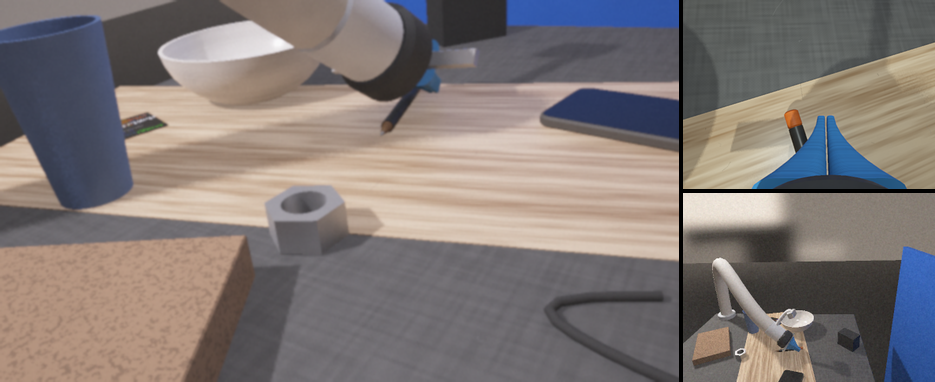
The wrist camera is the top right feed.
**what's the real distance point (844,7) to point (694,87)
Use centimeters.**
13.1 cm

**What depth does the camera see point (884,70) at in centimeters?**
16.0 cm

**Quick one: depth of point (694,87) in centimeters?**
14.5 cm

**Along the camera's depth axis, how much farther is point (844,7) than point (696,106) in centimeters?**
3.4 cm

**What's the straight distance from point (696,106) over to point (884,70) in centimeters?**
13.6 cm

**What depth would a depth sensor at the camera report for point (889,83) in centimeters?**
15.7 cm

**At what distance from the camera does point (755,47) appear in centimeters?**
15.8 cm

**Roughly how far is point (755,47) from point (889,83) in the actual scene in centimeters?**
10.5 cm

